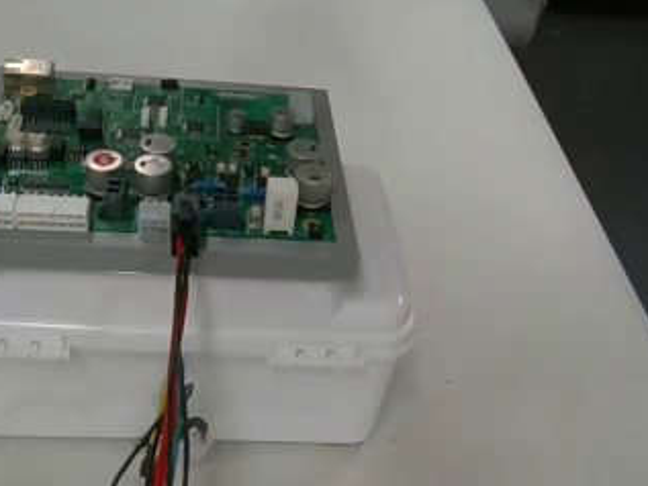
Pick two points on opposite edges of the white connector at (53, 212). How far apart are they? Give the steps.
True size ≈ 3.3 cm
Edge pixels: (15, 212), (88, 212)
Apparent size = 88 - 15 = 73 px
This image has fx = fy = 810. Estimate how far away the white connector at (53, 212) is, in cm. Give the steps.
Distance = focal length * true size / apparent size = 810 * 3.3 / 73 = 36.6 cm
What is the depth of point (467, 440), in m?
0.508
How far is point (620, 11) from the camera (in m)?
2.948
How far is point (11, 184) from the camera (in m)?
0.384
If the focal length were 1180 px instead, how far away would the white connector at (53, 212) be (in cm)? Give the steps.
Distance = focal length * true size / apparent size = 1180 * 3.3 / 73 = 53.3 cm
